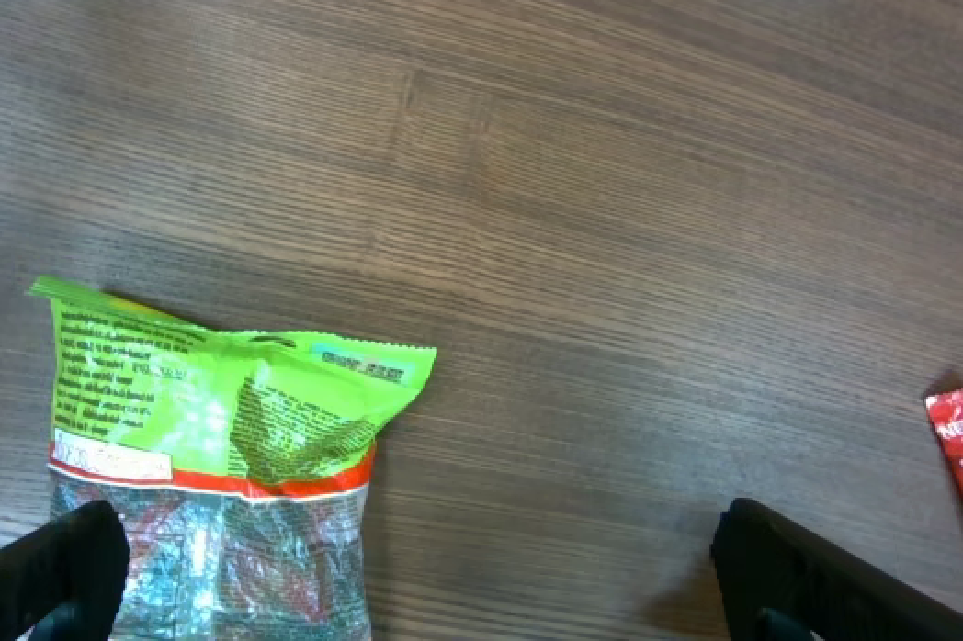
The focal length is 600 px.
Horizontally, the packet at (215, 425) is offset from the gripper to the left.
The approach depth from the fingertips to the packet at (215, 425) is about ten centimetres.
